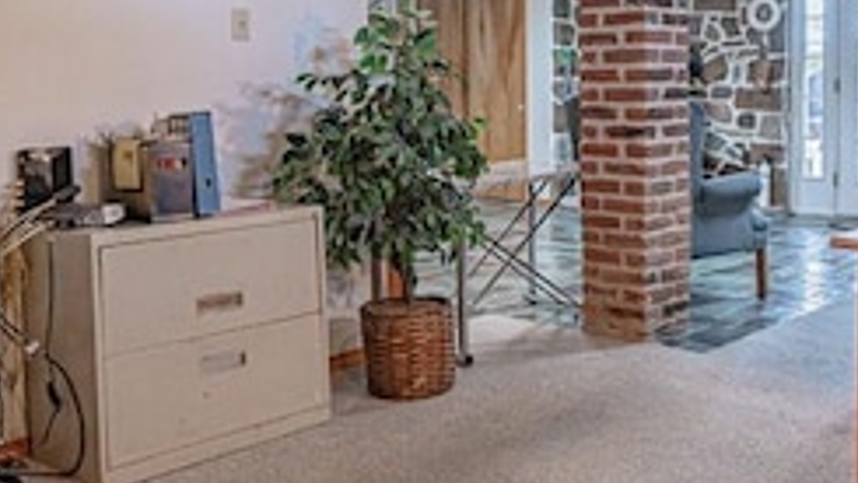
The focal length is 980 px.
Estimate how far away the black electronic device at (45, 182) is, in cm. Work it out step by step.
Endpoints: (45, 145), (45, 206)
Real span ≈ 19.3 cm
Span in the image = 206 - 145 = 61 px
Depth = focal length * real span / span in the image = 980 * 19.3 / 61 = 310.1 cm
